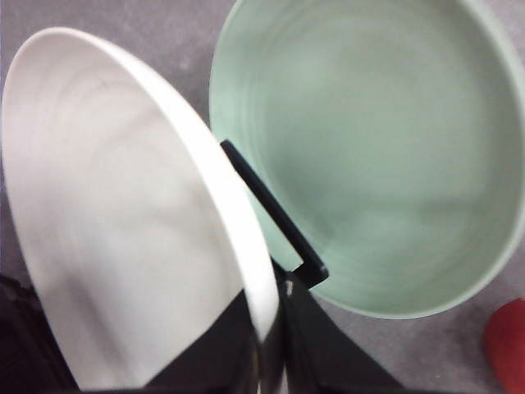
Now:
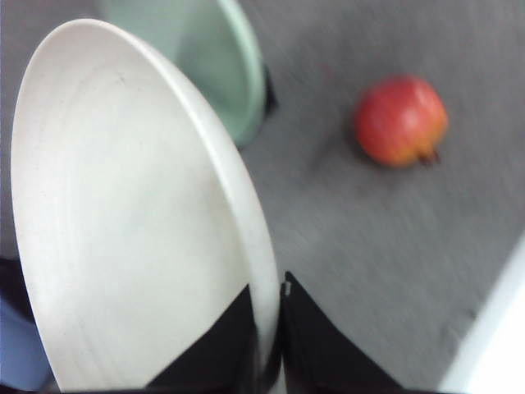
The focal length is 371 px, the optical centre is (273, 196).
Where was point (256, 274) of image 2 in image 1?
moved
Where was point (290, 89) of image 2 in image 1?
hidden
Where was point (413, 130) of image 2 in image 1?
out of view
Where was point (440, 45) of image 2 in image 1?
out of view
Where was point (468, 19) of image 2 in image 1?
out of view
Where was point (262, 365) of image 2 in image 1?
on the gripper
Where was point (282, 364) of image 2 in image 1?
on the gripper
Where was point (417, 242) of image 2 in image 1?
out of view
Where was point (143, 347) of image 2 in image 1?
out of view
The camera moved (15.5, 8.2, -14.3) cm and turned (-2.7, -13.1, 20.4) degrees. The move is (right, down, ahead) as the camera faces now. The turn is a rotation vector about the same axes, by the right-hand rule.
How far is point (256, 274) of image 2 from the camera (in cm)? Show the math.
Same point in image 1: it moved, so can't triangulate
Depth by eye: about 9.4 cm
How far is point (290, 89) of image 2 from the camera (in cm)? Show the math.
Same point in image 1: hidden, so can't triangulate
Depth by eye: about 42.9 cm
